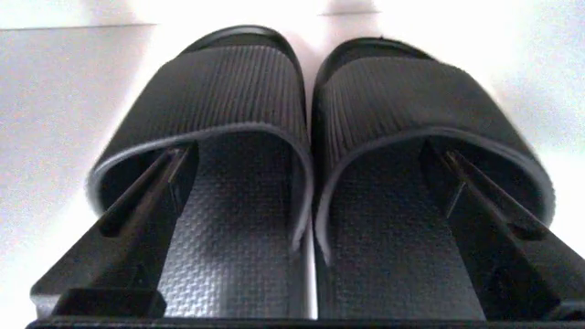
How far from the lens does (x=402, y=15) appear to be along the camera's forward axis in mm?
251

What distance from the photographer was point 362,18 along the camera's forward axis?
0.823ft
